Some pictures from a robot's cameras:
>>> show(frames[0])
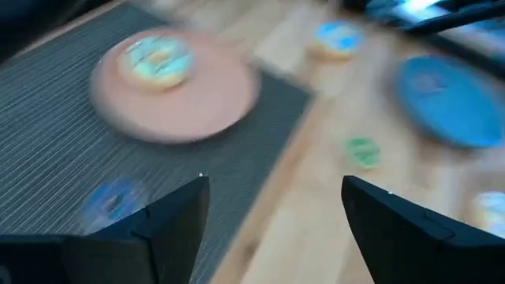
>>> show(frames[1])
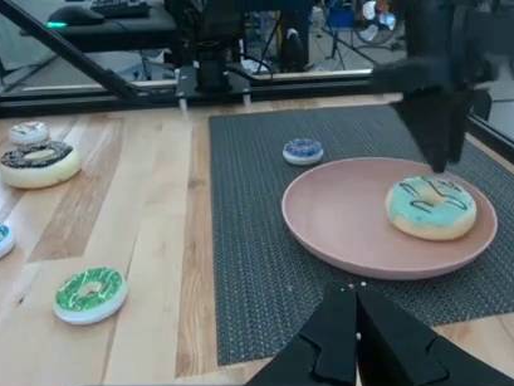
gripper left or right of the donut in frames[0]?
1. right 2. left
1.
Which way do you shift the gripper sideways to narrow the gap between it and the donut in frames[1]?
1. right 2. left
1.
